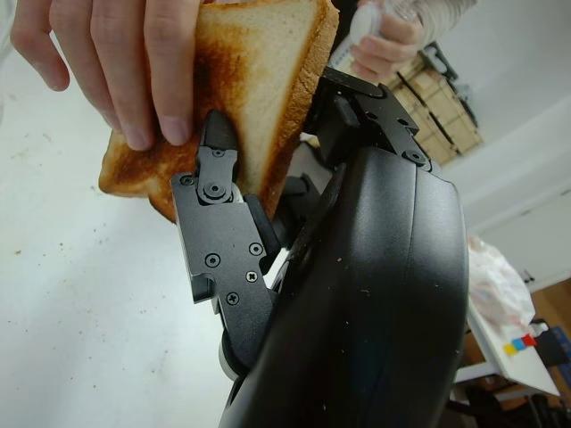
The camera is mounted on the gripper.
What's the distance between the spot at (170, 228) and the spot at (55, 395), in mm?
roughly 173mm
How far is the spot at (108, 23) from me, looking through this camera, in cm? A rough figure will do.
The depth is 10cm.
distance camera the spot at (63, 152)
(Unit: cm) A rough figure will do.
That's 27cm.
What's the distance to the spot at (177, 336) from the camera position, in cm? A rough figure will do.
25cm.
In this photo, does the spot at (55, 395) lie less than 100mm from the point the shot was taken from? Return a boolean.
False
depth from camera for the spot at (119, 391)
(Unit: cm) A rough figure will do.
It's roughly 20cm from the lens.
